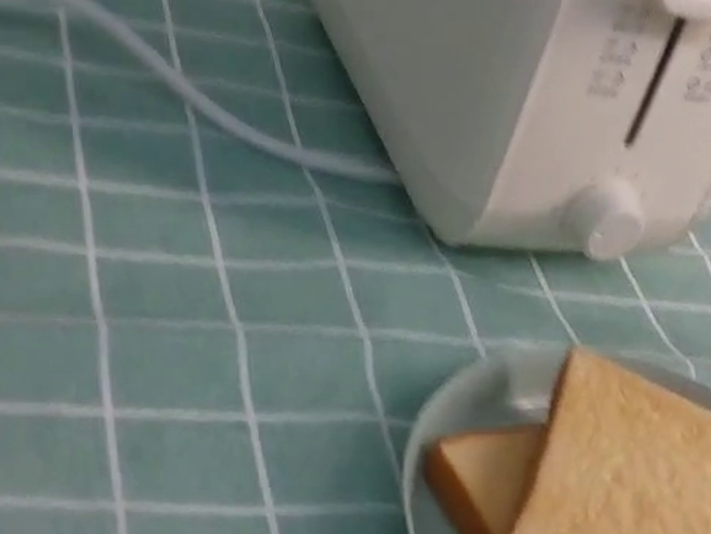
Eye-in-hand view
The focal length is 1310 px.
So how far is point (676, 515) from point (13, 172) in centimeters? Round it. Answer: 26cm.
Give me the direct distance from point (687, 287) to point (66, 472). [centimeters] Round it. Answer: 31cm.
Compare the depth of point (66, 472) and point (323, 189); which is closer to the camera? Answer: Point (66, 472).
